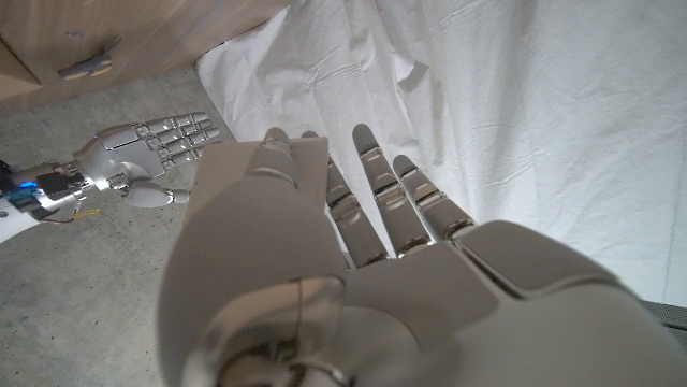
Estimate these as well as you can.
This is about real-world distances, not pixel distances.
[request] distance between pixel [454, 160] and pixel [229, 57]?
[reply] 741 millimetres.
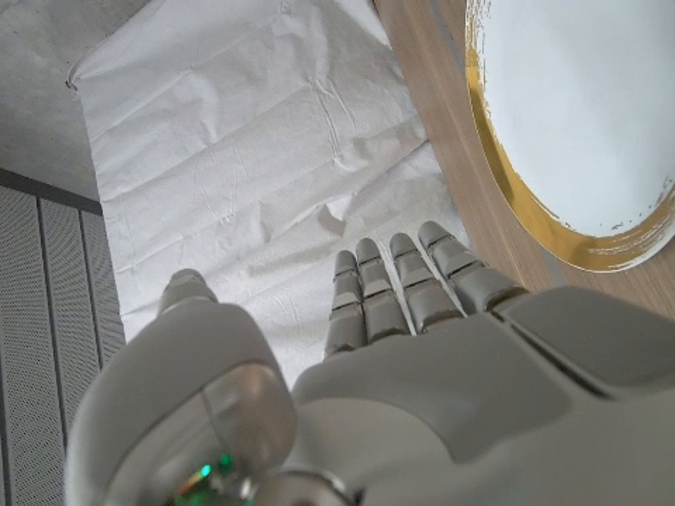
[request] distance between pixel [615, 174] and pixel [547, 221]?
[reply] 99 millimetres.
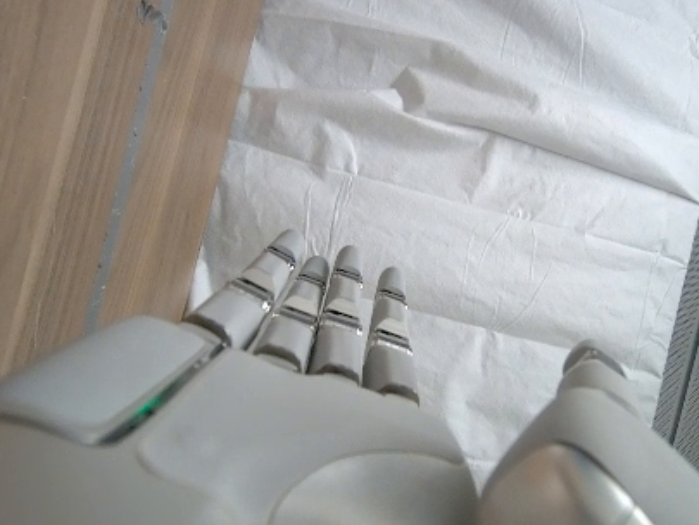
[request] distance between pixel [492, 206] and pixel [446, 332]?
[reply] 215 millimetres.
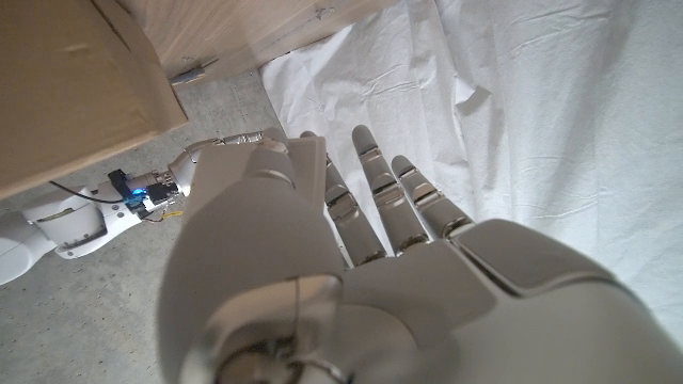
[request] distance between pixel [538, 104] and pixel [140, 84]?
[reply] 650 millimetres.
